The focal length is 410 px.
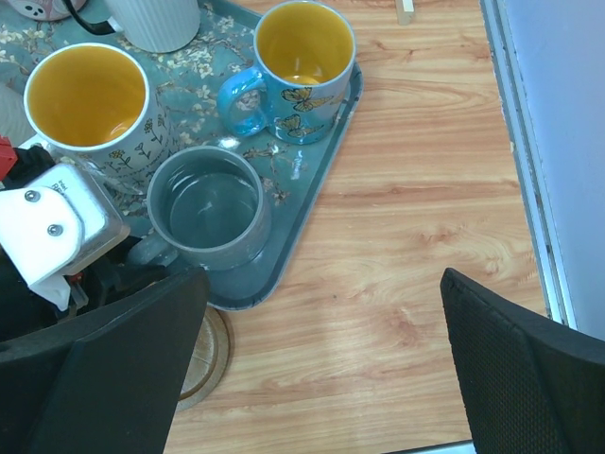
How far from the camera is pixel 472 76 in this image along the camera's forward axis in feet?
1.536

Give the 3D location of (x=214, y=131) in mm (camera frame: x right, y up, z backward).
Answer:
(-91, 100, -434)

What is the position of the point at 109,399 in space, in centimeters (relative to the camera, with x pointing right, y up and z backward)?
(-4.0, -3.6, -8.9)

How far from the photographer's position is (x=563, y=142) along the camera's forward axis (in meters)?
0.443

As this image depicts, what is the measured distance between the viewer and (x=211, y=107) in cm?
44.0

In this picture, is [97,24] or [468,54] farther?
[468,54]

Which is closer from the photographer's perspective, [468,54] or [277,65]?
[277,65]

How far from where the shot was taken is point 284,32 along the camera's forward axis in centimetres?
36.1

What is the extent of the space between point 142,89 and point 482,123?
0.359 meters

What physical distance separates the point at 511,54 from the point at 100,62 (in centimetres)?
47.1

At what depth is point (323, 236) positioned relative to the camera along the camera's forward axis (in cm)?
42.0

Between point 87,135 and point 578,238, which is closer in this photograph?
point 87,135

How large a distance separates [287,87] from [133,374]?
272mm

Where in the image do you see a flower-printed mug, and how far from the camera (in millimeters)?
(85, 95), 353 millimeters

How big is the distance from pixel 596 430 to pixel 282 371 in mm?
352

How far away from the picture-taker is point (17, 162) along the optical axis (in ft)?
0.642

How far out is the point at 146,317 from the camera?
4.14 inches

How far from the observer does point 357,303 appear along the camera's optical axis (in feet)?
1.333

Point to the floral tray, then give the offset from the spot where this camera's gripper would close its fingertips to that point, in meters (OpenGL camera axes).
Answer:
(293, 203), offset (-0.015, 0.043, -0.273)
